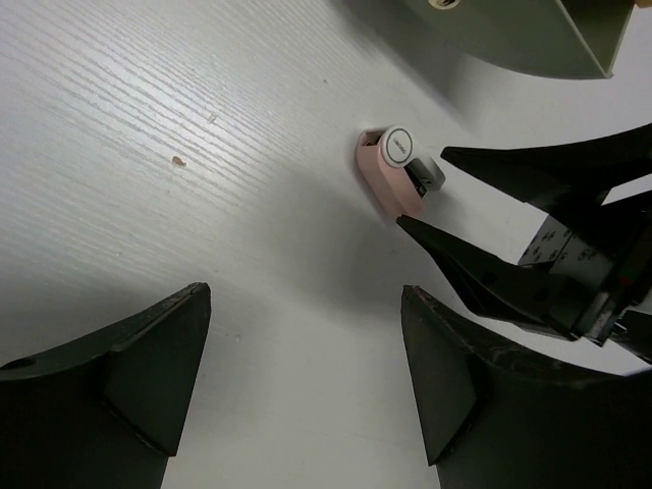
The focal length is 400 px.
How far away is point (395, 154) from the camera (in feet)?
0.805

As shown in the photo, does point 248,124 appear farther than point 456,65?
No

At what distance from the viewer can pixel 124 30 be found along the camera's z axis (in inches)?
7.23

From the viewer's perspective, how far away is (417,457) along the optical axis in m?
0.336

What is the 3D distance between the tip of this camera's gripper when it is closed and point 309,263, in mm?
105

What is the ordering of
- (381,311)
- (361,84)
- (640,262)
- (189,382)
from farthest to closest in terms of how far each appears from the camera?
(381,311)
(361,84)
(640,262)
(189,382)

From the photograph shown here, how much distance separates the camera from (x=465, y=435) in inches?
3.31

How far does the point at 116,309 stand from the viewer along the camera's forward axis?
19.9 centimetres

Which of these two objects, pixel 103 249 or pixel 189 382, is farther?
pixel 103 249

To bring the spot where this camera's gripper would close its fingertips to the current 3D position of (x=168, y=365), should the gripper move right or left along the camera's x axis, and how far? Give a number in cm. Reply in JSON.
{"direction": "left", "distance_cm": 3.6}

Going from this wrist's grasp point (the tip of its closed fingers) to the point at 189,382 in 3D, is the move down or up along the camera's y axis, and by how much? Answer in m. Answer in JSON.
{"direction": "down", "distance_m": 0.026}

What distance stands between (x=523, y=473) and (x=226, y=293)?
18.5 centimetres

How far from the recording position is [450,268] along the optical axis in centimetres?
24.0

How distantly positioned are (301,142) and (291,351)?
0.430 feet

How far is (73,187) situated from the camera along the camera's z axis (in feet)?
0.599

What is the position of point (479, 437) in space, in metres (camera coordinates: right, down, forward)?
(0.031, 0.036, 0.076)

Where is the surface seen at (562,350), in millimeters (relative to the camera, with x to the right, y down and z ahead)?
(272, 114, 441)

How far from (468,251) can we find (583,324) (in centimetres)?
6.7

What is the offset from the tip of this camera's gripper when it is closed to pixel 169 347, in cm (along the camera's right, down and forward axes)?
(-3.6, 1.1, -3.9)

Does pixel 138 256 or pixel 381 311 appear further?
pixel 381 311

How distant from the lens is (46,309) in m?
0.184

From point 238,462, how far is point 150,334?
188 millimetres

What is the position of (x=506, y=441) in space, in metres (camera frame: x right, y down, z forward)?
(0.031, 0.032, 0.065)

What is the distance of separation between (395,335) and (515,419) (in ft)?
0.804

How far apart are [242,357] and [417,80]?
0.218 m

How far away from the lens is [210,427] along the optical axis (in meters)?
0.235

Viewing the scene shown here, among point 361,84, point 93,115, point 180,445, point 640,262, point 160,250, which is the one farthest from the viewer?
point 361,84
